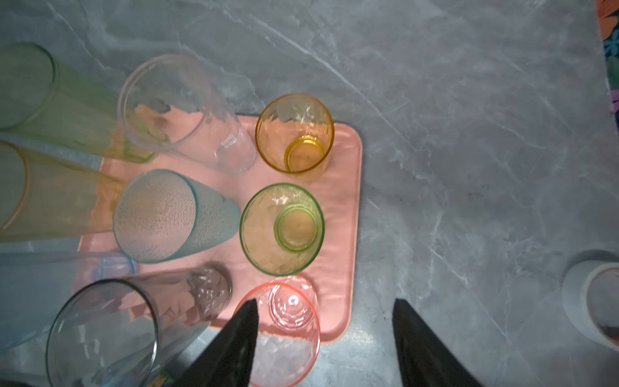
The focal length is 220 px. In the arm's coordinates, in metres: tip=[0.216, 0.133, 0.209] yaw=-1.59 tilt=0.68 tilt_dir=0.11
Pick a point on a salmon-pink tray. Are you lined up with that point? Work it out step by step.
Salmon-pink tray: pixel (329, 273)
Going straight down, the gripper lands at: (335, 259)
Error right in the picture ≈ -0.009 m
Error up in the picture ≈ -0.016 m
Picture right, in the arm's axes = (cos(yaw), sin(yaw)) = (cos(-1.59), sin(-1.59)) = (-0.019, -1.000)
Picture up, in the arm's axes = (-sin(yaw), cos(yaw)) = (1.000, -0.019)
Move = error right × picture right + error up × picture up = -0.009 × (-0.019, -1.000) + (-0.016) × (1.000, -0.019) = (-0.016, 0.009) m
Target = tip + move = (0.216, 0.133) + (-0.016, 0.009) = (0.200, 0.142) m
Distance to move = √((-0.016)² + 0.009²) = 0.018 m
Lined up (within 0.02 m)? 0.018 < 0.02, so yes
